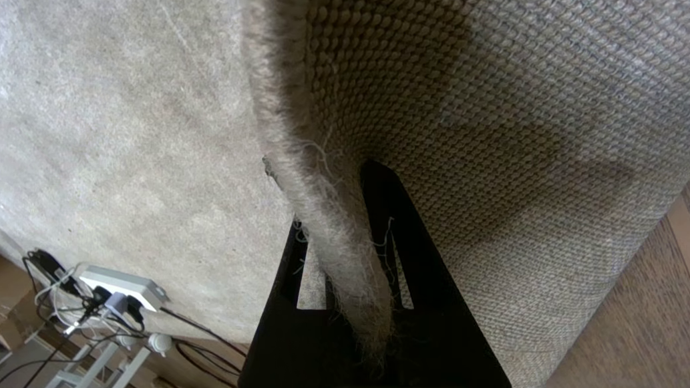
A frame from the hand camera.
Estimate the distance from the camera to the surface at (x=183, y=120). Use cm. Answer: 38.0 centimeters.
which one closer to camera, the surface at (x=16, y=319) or the surface at (x=201, y=19)? Answer: The surface at (x=201, y=19).
farther from camera: the surface at (x=638, y=137) or the surface at (x=211, y=27)? Answer: The surface at (x=211, y=27).
How much distance separates the camera from the surface at (x=652, y=212) (cm)? Answer: 21.1 centimeters.
What distance separates the surface at (x=183, y=120) from the surface at (x=638, y=137) (cm)? Answer: 33.1 centimeters.
From where this photo was taken, how far away is the surface at (x=474, y=163) (cm)? Answer: 19.0 centimeters.
Calculate the distance from the surface at (x=211, y=27) to the surface at (x=474, y=163). Use cm. Answer: 20.7 centimeters.
Between the surface at (x=652, y=212) and the surface at (x=201, y=19), how far is it (cm)? Answer: 28.6 centimeters.
